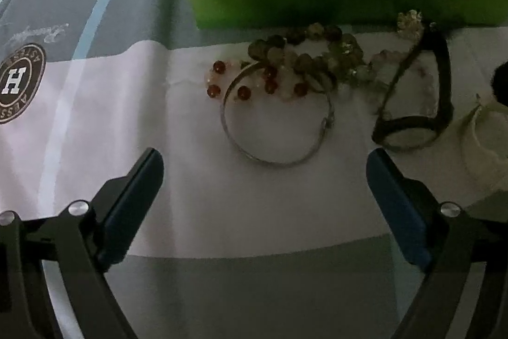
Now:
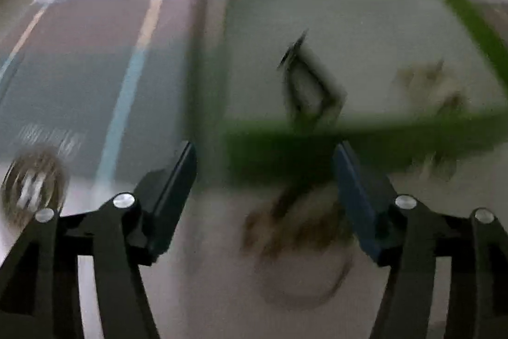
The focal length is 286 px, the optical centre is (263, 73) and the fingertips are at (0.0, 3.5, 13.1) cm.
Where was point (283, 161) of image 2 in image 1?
out of view
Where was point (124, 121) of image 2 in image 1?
[106, 5]
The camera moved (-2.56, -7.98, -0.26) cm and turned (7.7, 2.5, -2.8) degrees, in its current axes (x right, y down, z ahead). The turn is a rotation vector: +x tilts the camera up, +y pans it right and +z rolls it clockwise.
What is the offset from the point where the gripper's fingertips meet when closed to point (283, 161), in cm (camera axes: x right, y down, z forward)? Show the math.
Match in image 1: out of view, so can't triangulate
Depth by eye ≈ 17.9 cm
Right of the camera ≈ 1.3 cm
Down from the camera ≈ 5.7 cm
Offset = (right, down, depth) − fingertips = (1.3, 5.7, 17.9) − (0.0, 3.5, 13.1) = (1.3, 2.2, 4.8) cm
If I closed now, would that point be between the fingertips? no
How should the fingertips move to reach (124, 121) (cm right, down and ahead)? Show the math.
Match in image 1: (106, 5)
Lens distortion: too large to triangulate
Depth by eye ≈ 22.2 cm
Right of the camera ≈ -11.9 cm
Down from the camera ≈ 4.2 cm
Offset = (right, down, depth) − fingertips = (-11.9, 4.2, 22.2) − (0.0, 3.5, 13.1) = (-11.9, 0.7, 9.1) cm
If I closed now, would that point be between the fingertips? no
